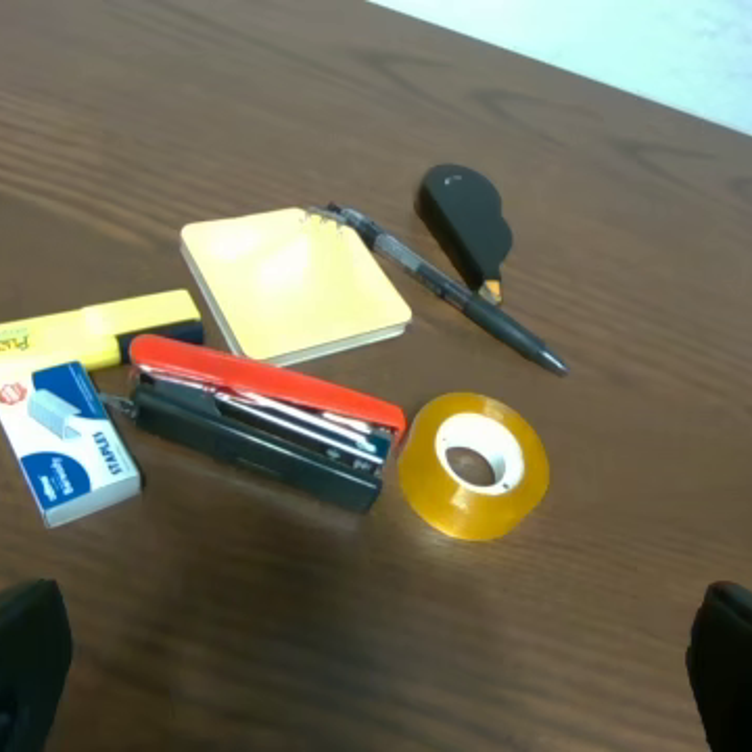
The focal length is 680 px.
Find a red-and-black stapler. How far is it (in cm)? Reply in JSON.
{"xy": [266, 425], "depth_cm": 24.1}
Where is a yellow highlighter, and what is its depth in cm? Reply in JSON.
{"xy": [15, 349], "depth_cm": 23.6}
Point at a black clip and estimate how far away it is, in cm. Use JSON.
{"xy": [464, 214], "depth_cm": 35.6}
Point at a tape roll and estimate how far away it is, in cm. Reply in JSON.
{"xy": [473, 464], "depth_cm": 27.1}
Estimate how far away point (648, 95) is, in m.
0.575
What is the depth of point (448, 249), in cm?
35.4
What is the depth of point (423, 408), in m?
0.264
